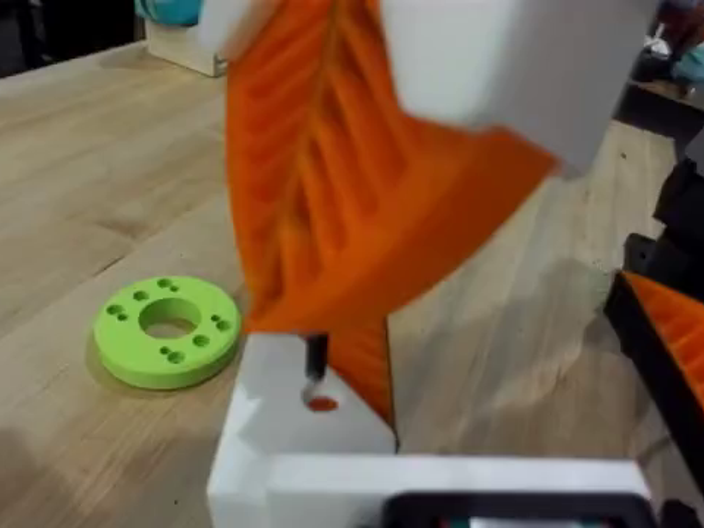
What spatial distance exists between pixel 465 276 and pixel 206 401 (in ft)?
0.82

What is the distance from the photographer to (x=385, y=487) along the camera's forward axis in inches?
3.90

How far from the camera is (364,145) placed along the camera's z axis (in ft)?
0.33

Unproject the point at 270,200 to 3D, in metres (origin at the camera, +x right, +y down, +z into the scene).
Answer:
(-0.018, -0.014, 0.122)

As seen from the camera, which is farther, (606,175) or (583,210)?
(606,175)

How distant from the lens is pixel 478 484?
0.318 ft

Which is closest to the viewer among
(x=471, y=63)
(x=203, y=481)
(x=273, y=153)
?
(x=471, y=63)

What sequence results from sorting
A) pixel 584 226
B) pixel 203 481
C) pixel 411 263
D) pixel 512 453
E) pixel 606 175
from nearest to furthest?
pixel 411 263
pixel 203 481
pixel 512 453
pixel 584 226
pixel 606 175

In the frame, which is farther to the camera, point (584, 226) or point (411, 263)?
point (584, 226)

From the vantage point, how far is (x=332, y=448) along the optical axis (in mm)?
119

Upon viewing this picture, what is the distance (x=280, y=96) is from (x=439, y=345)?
0.31 metres

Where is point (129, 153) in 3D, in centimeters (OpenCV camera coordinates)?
(-21.9, -10.9, 53.7)

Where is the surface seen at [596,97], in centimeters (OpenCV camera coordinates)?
(4.0, -2.7, 8.7)

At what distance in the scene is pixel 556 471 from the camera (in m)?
0.10

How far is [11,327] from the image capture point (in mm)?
347

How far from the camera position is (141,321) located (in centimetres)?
35.1

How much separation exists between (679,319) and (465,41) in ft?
0.25

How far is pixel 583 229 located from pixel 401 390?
0.33 m

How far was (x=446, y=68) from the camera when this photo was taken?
0.07 m

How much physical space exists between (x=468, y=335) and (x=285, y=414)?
307 mm

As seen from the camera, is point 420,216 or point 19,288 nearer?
point 420,216

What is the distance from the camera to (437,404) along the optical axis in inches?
14.02

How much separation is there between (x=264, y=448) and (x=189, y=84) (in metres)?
0.66
